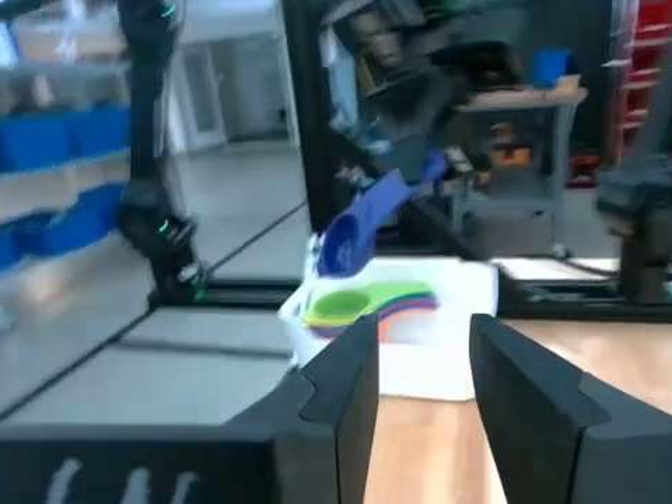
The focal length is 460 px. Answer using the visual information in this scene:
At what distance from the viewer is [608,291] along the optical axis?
1.596ft

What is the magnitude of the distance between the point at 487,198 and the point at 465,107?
8.686ft

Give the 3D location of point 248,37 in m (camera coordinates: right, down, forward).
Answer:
(-0.862, -2.156, 4.633)

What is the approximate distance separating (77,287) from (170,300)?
3044mm

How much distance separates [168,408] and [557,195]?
2.28 m

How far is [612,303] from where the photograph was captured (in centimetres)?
46.4

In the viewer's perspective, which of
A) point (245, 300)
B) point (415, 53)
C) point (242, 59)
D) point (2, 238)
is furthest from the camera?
point (242, 59)

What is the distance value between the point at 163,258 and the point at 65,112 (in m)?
3.14

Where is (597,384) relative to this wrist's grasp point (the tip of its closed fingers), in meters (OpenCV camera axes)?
(0.019, 0.001, -0.042)

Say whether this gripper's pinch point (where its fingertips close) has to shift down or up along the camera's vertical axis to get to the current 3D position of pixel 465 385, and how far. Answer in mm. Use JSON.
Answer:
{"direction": "down", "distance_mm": 97}

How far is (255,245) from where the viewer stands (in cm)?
332.9

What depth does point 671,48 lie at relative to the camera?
1.337 ft

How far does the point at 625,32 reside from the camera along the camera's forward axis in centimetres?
302.8

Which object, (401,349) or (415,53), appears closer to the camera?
(415,53)

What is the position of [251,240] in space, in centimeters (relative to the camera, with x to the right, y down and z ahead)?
(-61.6, -8.8, 344.1)

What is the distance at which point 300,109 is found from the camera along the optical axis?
1.530 feet

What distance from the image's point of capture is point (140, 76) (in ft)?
1.82

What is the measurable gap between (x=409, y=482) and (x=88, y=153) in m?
3.59

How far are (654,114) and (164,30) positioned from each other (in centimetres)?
54.4

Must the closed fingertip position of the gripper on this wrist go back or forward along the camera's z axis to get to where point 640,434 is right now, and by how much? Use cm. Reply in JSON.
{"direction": "back", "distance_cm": 5.8}

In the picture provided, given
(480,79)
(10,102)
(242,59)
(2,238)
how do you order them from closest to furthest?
(480,79), (2,238), (10,102), (242,59)

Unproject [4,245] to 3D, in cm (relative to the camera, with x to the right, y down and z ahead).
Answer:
(-194.3, -3.7, 285.1)

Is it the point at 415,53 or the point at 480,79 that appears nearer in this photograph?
the point at 415,53

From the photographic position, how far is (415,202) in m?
0.49

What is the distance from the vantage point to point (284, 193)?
4.40m

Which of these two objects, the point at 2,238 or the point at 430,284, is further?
the point at 2,238

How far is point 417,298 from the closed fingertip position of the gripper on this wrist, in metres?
0.34
